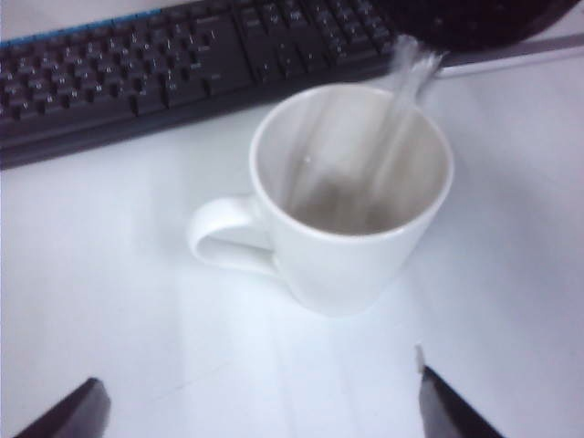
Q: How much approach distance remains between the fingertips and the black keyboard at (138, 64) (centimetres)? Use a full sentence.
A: In the gripper's forward direction, the gap from the tips to the black keyboard at (138, 64) measures 30 cm.
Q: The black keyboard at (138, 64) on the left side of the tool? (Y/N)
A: Y
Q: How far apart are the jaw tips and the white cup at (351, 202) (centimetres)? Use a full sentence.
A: From the end effector fingertips to the white cup at (351, 202) it is 18 cm.
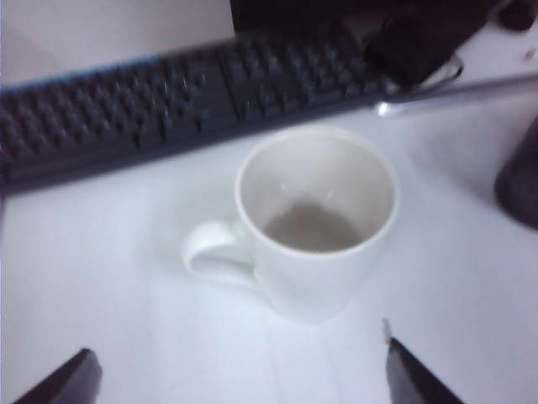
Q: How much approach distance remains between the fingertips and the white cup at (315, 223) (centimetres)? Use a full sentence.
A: In the gripper's forward direction, the gap from the tips to the white cup at (315, 223) measures 18 cm.
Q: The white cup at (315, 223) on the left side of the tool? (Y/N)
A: N
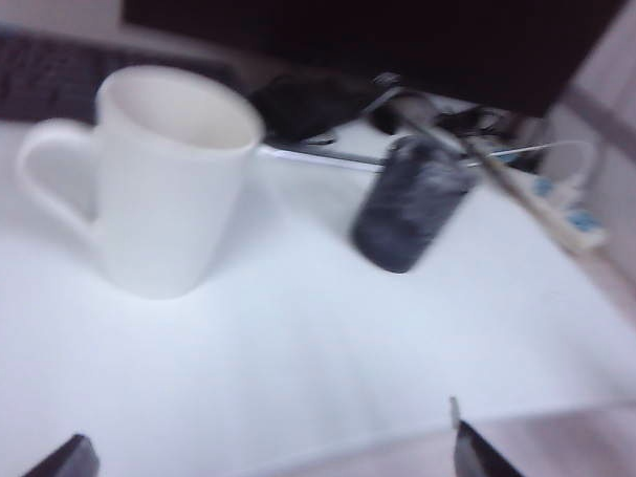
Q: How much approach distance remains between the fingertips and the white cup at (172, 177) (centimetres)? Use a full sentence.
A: In the gripper's forward direction, the gap from the tips to the white cup at (172, 177) measures 17 cm.
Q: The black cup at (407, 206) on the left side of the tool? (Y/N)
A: N
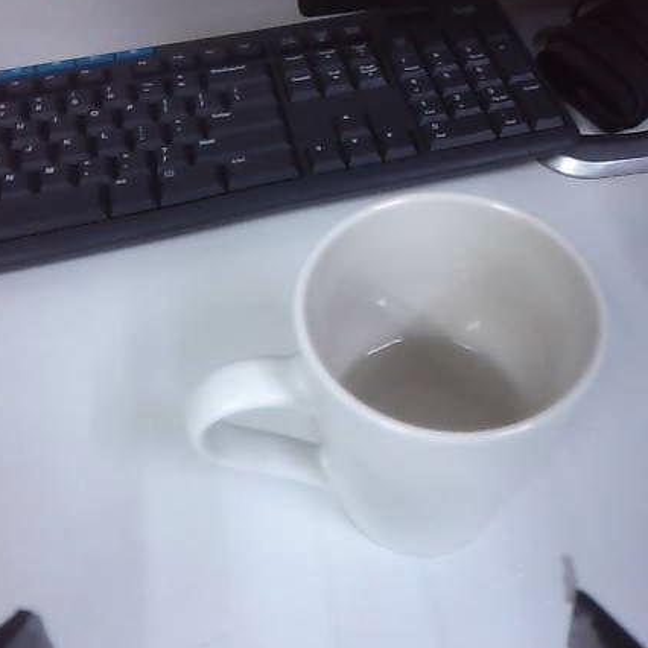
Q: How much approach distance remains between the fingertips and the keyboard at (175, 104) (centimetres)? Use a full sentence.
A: In the gripper's forward direction, the gap from the tips to the keyboard at (175, 104) measures 33 cm.
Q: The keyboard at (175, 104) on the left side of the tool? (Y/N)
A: Y
